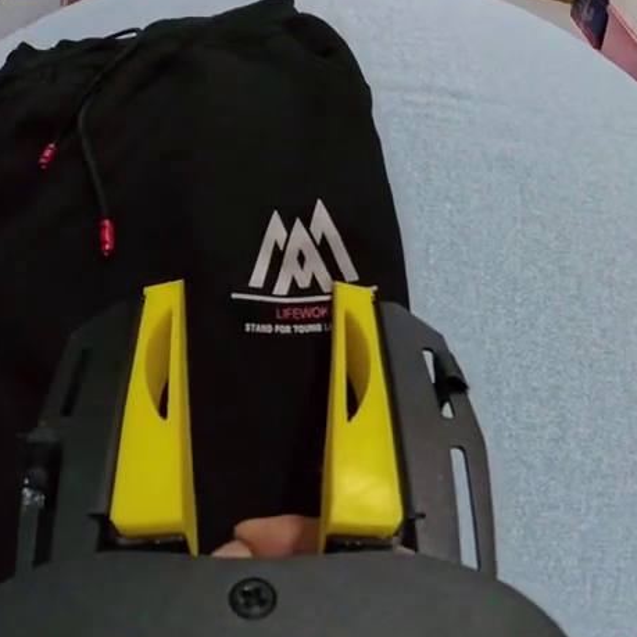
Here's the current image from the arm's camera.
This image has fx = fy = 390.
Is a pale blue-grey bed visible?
yep

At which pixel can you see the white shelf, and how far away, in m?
white shelf not found

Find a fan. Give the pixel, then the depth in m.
not in the image

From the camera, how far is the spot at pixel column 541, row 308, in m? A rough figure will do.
0.14

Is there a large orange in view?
nope

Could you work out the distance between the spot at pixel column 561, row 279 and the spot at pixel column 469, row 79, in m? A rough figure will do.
0.13

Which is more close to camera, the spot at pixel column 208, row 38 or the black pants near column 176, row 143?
black pants near column 176, row 143

